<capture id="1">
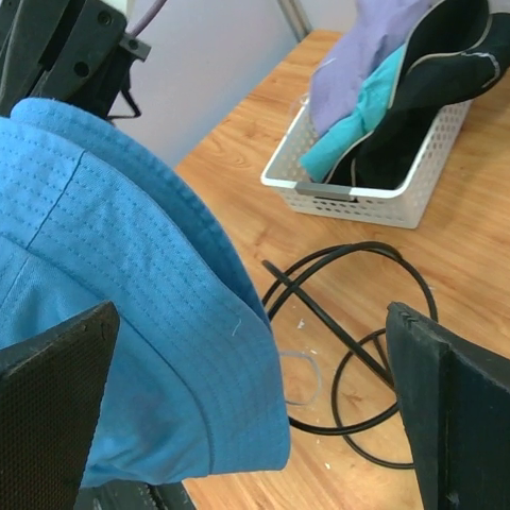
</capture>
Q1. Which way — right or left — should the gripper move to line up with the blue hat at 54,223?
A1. left

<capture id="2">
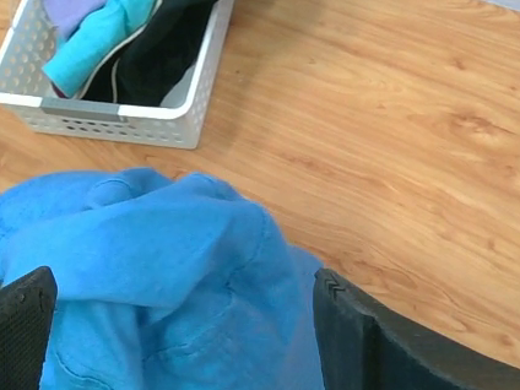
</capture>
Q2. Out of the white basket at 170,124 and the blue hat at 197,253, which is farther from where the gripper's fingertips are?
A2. the white basket

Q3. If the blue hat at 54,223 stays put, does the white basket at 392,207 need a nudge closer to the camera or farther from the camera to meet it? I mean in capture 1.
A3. closer

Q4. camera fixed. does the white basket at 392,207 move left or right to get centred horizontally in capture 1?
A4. left

